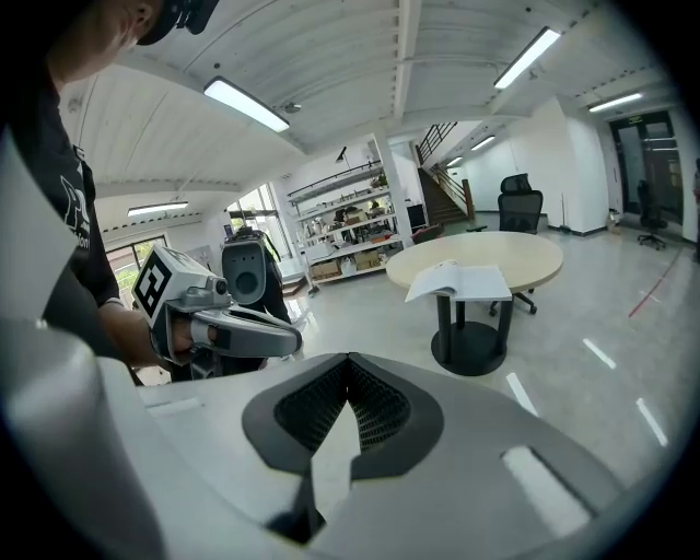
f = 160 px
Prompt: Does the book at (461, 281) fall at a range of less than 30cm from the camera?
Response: No.

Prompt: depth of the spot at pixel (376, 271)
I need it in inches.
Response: 129.7

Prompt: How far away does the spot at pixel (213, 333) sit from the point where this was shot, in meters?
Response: 0.122

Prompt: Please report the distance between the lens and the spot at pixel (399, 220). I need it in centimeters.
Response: 283.9

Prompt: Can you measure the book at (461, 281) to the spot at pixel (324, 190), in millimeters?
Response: 3117

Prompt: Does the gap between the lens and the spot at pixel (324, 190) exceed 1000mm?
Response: Yes.

